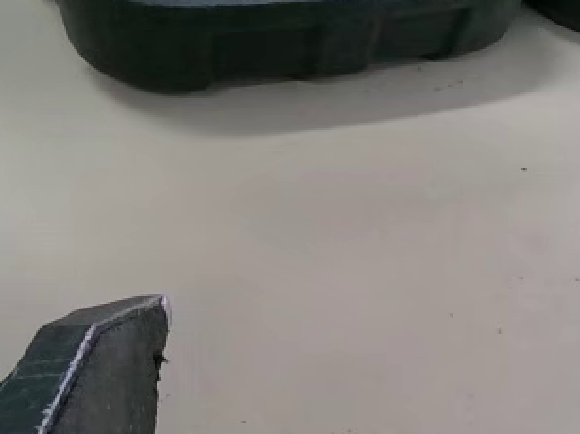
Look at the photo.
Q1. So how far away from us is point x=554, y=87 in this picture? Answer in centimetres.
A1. 24.4 centimetres

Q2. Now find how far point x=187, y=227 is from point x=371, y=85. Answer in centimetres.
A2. 8.2 centimetres

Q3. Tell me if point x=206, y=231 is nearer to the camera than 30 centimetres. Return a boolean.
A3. true

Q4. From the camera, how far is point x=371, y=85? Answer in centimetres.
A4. 22.9 centimetres

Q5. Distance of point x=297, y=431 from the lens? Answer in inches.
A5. 5.6 inches

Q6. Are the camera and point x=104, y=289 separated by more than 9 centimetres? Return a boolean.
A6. true

